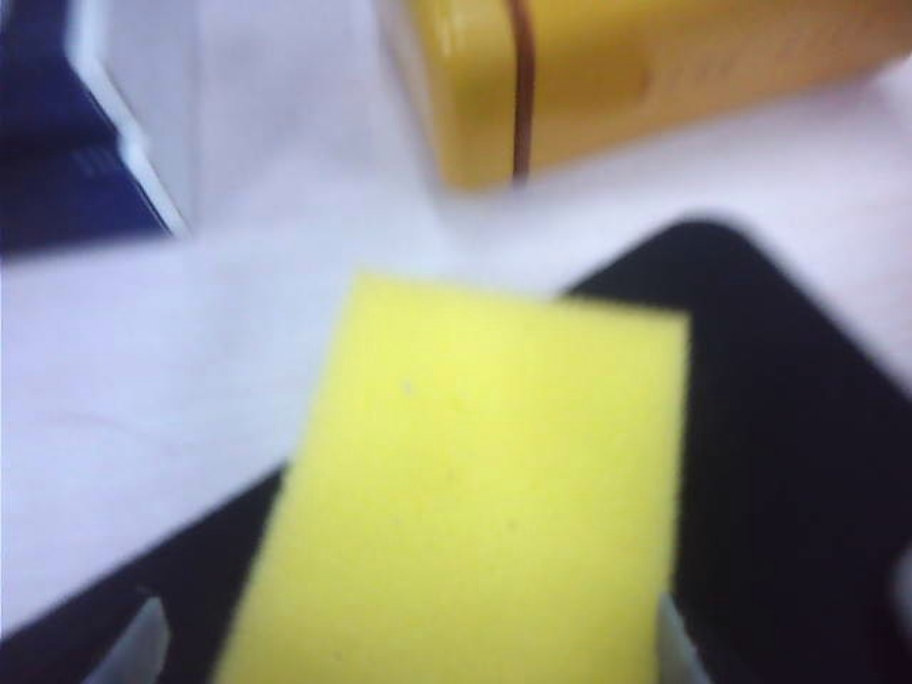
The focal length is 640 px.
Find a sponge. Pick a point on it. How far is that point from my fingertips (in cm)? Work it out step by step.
Where the fingertips would meet: at (405, 603), depth ≈ 9.5 cm
Sponge: at (470, 530), depth ≈ 11.1 cm
Forward = object depth - fingertip depth = 11.1 - 9.5 = 1.6 cm
Right of the fingertips ≈ 1.0 cm
Down from the fingertips ≈ -0.6 cm
Straight-line distance = sqrt(forward^2 + right^2 + down^2) = sqrt(1.6^2 + 1.0^2 + (-0.6)^2) = 2.0 cm
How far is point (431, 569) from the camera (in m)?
0.108
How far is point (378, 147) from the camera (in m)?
0.188
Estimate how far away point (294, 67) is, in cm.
20.2
